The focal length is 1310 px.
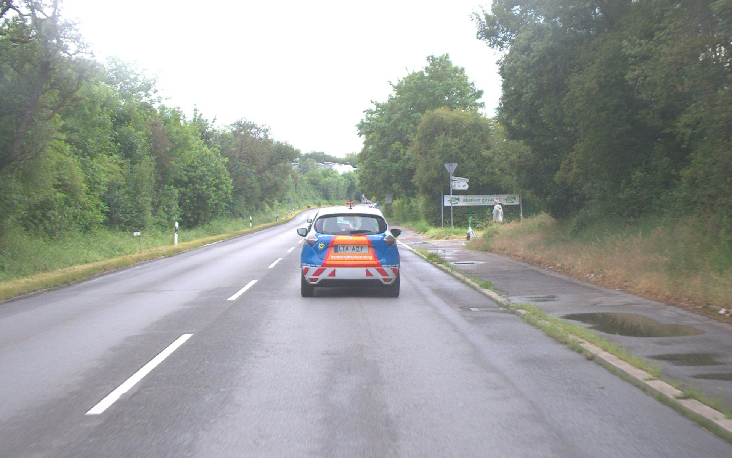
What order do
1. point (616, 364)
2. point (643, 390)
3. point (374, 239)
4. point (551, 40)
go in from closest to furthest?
point (643, 390)
point (616, 364)
point (374, 239)
point (551, 40)

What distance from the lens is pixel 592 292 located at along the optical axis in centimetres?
2181

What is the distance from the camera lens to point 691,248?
69.5 ft

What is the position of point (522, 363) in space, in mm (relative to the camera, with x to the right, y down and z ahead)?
(1553, 1348, 12743)

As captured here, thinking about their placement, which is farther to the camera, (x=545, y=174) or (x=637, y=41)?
(x=545, y=174)

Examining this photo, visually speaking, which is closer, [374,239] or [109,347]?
[109,347]

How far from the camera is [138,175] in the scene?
199 ft

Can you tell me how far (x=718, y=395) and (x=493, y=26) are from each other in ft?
94.4

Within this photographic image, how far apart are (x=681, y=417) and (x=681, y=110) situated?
19.5 m

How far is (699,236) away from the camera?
22478mm

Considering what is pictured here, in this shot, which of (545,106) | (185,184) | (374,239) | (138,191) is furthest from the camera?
(185,184)

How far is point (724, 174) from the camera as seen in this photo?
932 inches

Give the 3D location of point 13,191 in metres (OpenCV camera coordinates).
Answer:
(-9.61, -0.88, 35.81)

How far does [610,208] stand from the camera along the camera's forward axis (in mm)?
32463

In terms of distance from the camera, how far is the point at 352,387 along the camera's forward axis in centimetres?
1098

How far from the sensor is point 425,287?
24677 mm

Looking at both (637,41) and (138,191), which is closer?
(637,41)

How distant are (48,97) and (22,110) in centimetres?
220

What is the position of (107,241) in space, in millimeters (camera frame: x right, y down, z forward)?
(-9165, 597, 46719)

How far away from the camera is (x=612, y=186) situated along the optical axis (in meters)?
32.0

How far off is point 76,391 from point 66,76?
84.4 feet

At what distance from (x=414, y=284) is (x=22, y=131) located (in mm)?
14496

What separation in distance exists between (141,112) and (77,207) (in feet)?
61.9
